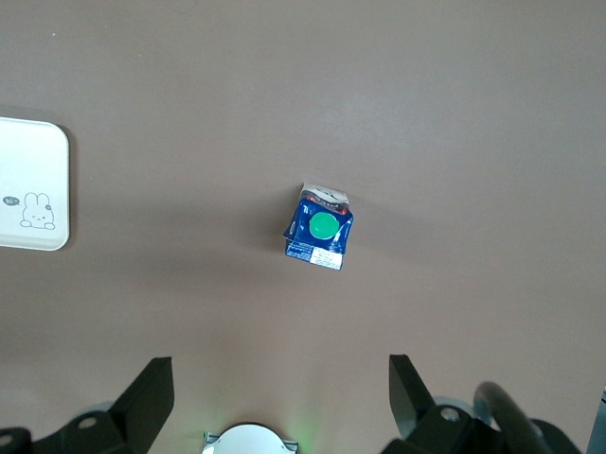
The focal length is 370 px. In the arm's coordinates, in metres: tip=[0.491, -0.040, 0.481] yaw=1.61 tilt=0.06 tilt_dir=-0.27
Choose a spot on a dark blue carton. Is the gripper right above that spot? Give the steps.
Dark blue carton: at (316, 234)
Going straight down, the gripper lands at: (298, 236)
Gap right in the image: about 0.022 m
Gap up in the image: about 0.002 m
Image right, in the arm's axes = (cos(yaw), sin(yaw)) = (cos(1.61), sin(1.61)) = (-0.039, 0.999)
Image up, in the arm's axes = (-sin(yaw), cos(yaw)) = (-0.999, -0.039)
Move = gap right * image right + gap up * image up = 0.022 * (-0.039, 0.999) + 0.002 * (-0.999, -0.039) = (-0.003, 0.022) m
Target = tip + move = (0.491, -0.040) + (-0.003, 0.022) = (0.488, -0.018) m
Length of the move = sqrt((-0.003)^2 + 0.022^2) = 0.022 m
Lined up (within 0.02 m)? 0.022 >= 0.02, so no
